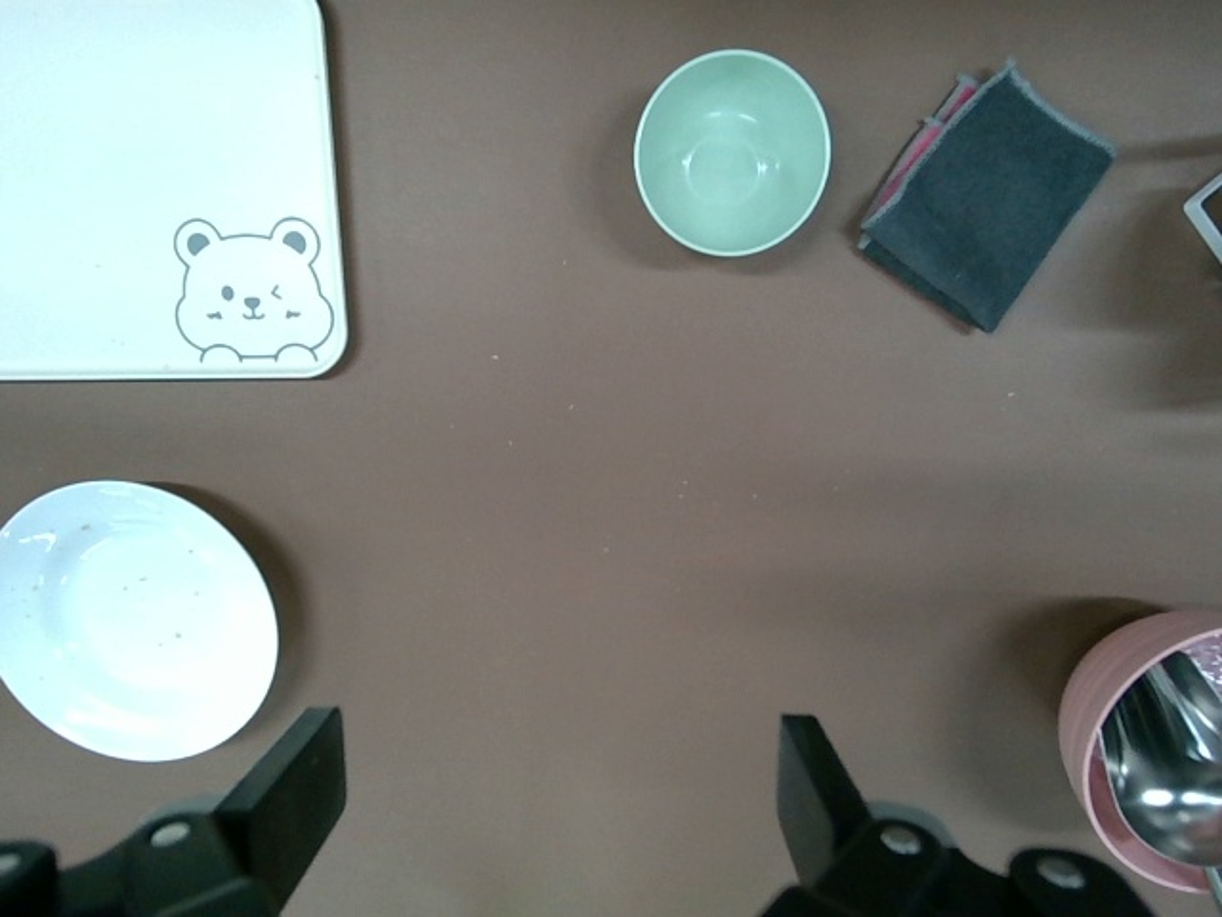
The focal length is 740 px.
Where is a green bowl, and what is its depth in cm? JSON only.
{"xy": [732, 161], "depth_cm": 49.3}
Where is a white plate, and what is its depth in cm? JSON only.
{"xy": [138, 619], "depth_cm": 57.7}
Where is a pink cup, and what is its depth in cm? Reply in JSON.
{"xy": [1117, 660], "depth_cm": 49.7}
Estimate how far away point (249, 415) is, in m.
0.55
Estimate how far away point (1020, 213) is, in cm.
49.1
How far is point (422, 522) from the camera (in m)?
0.56
